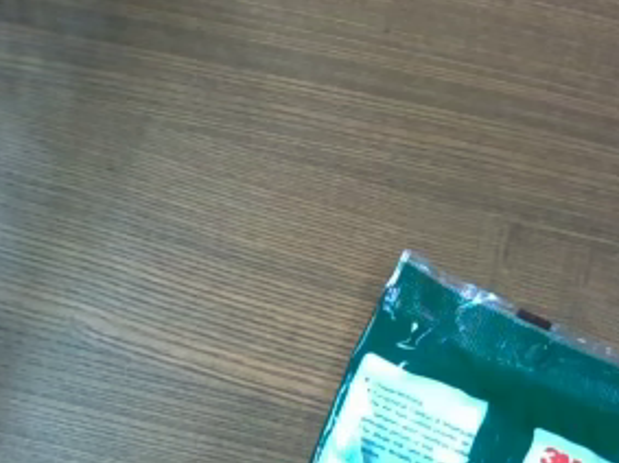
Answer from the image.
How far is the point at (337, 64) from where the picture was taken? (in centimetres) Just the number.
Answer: 32.8
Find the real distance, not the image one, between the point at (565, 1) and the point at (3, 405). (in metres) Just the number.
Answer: 0.311
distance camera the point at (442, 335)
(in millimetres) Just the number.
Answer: 289
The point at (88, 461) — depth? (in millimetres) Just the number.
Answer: 270
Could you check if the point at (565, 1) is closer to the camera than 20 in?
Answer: yes
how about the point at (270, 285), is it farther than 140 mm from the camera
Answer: yes
